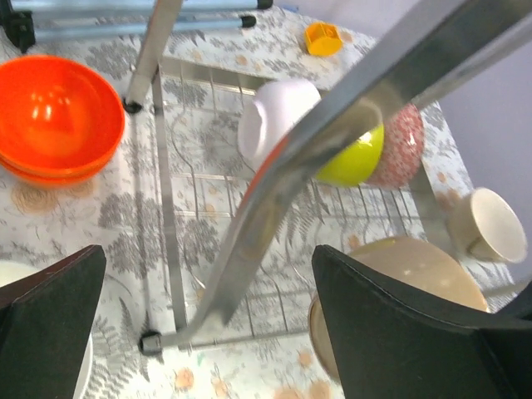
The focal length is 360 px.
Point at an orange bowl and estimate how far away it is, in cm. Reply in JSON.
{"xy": [49, 112], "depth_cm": 31.0}
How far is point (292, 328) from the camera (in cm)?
39.3
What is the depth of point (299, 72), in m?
0.568
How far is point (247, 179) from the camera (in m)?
0.444
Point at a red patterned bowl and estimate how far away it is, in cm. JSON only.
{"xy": [404, 143], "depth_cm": 37.7}
